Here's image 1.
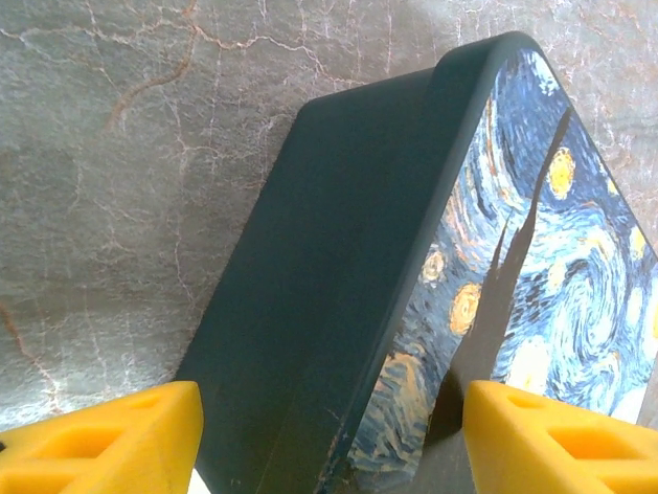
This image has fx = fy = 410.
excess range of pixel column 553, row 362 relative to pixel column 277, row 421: 33 millimetres
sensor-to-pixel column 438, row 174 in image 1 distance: 80 millimetres
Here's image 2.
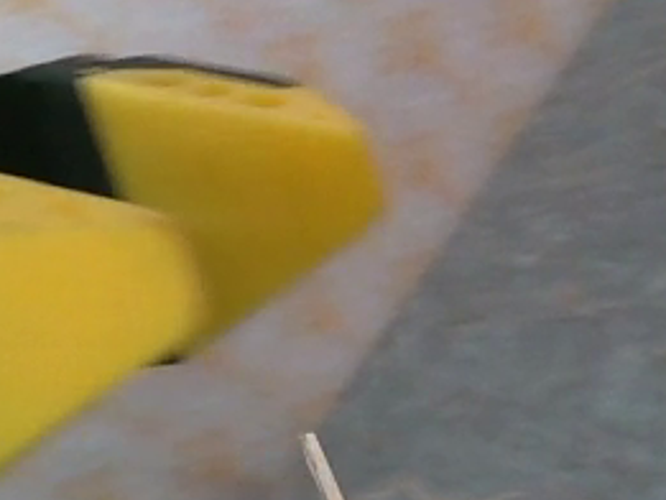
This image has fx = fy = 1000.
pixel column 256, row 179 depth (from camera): 177 millimetres
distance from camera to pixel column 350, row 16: 751 millimetres
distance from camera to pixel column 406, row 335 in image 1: 78 millimetres
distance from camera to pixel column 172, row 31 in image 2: 714 millimetres
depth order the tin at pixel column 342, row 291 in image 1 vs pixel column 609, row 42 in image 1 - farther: pixel column 609, row 42 in image 1
